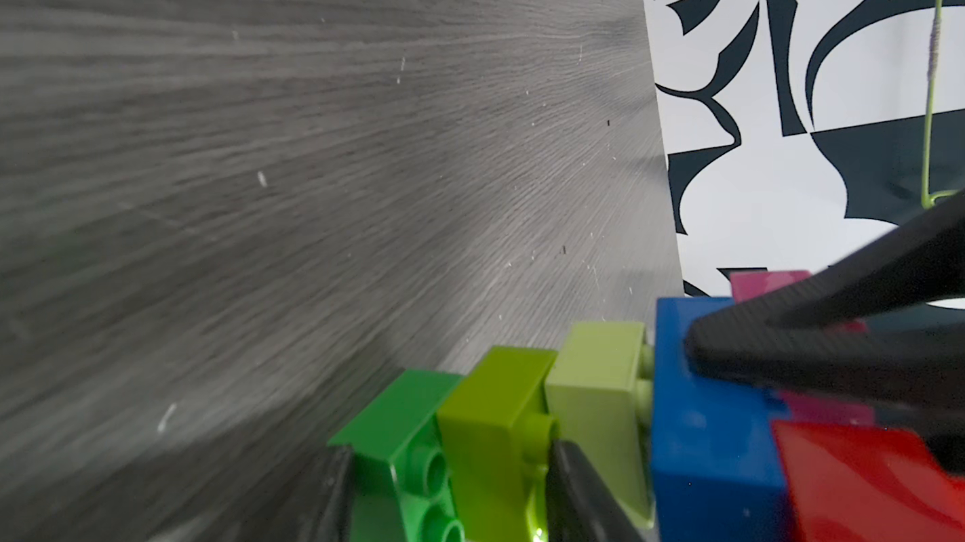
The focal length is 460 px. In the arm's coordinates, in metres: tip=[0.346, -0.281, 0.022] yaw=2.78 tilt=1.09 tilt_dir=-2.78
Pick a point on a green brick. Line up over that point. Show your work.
Green brick: pixel (394, 500)
Going straight down, the gripper lands at: (434, 473)
Error right in the image ≈ -0.017 m
Error up in the image ≈ 0.001 m
Image right, in the arm's axes = (cos(yaw), sin(yaw)) = (cos(2.78), sin(2.78)) = (-0.935, 0.354)
Image up, in the arm's axes = (-sin(yaw), cos(yaw)) = (-0.354, -0.935)
Move = error right × image right + error up × image up = -0.017 × (-0.935, 0.354) + 0.001 × (-0.354, -0.935) = (0.016, -0.007) m
Target = tip + move = (0.346, -0.281) + (0.016, -0.007) = (0.362, -0.288) m
Length of the move = √(0.016² + (-0.007)²) = 0.017 m
Lined up before moving (within 0.02 m)? 0.017 < 0.02, so yes
